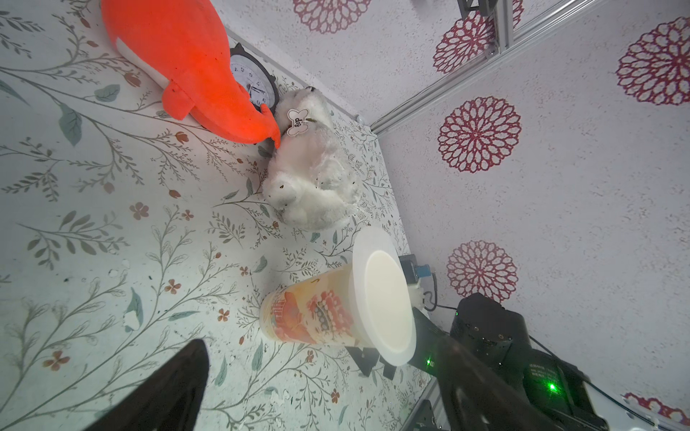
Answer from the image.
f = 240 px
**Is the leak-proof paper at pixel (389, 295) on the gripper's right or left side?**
Easy: right.

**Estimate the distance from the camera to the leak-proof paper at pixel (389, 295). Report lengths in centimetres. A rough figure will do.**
It's roughly 23 centimeters from the lens.

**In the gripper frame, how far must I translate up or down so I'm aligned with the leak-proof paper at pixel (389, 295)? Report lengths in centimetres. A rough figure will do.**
You'd move 8 centimeters down.

